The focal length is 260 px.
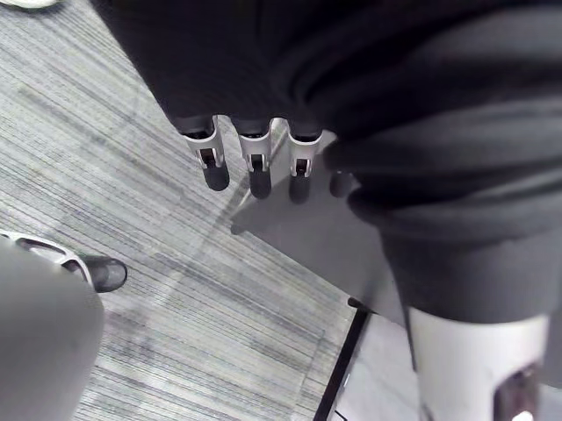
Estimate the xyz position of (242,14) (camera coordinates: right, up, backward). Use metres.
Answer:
(-0.009, 0.043, -0.055)

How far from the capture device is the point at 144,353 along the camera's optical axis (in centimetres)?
52.4

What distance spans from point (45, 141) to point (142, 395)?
0.51m

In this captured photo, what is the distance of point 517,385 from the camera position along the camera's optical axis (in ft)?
0.22

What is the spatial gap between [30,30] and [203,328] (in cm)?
66.0

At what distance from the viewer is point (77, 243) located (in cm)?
49.0

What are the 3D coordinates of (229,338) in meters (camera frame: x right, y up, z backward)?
(-0.129, -0.262, -0.589)

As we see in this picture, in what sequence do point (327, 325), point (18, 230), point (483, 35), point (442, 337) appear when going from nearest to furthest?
point (483, 35), point (442, 337), point (18, 230), point (327, 325)

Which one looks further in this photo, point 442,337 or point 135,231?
point 135,231

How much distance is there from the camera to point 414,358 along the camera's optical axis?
8.2 centimetres

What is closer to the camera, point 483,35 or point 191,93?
point 483,35

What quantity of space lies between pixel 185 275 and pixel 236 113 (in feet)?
1.75

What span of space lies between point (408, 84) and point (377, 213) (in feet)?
0.10

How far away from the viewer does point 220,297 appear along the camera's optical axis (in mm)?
585

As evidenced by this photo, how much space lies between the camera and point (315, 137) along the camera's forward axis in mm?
132

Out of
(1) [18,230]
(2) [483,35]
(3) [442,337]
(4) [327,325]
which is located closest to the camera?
(2) [483,35]

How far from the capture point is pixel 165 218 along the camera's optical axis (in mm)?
549

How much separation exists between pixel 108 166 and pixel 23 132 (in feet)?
0.47

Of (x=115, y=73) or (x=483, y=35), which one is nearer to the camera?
(x=483, y=35)

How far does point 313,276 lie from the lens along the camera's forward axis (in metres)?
0.68

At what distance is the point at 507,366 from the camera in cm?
6.3

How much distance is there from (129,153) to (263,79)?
0.56 metres

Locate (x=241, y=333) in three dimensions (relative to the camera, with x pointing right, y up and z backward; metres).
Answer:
(-0.105, -0.257, -0.599)
